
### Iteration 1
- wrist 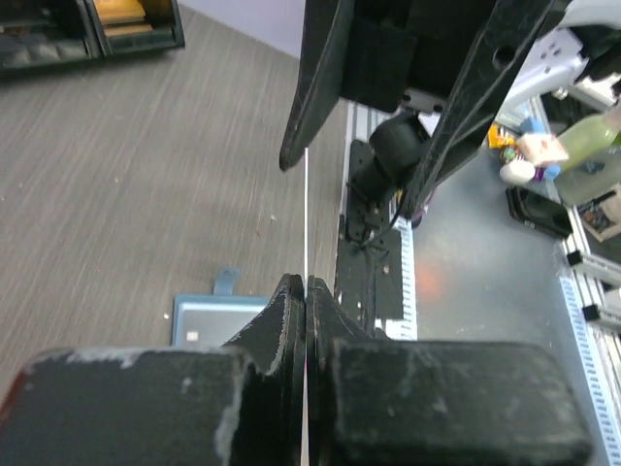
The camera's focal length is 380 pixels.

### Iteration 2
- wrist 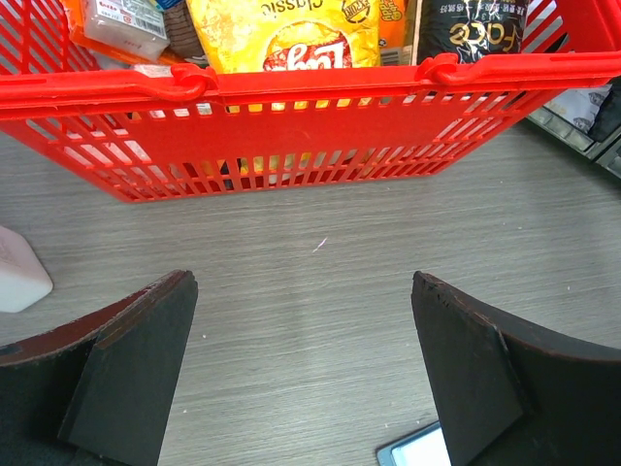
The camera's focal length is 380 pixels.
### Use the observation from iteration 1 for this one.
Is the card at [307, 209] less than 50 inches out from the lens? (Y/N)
Y

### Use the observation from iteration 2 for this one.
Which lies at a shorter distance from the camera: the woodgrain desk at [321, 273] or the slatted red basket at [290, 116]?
The slatted red basket

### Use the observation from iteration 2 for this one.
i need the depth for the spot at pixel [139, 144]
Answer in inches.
Around 11.2 inches

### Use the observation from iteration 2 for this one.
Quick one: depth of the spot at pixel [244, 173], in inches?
Around 14.9 inches

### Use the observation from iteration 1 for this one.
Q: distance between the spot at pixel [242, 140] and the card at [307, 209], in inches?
Around 5.4 inches

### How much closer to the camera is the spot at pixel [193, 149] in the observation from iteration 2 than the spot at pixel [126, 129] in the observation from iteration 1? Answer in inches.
6.7 inches

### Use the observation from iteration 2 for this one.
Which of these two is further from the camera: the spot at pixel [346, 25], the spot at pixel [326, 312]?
The spot at pixel [326, 312]

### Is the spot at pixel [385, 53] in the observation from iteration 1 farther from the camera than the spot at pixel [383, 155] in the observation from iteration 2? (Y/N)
N

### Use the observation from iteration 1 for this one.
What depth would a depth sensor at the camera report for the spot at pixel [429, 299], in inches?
Around 21.9 inches

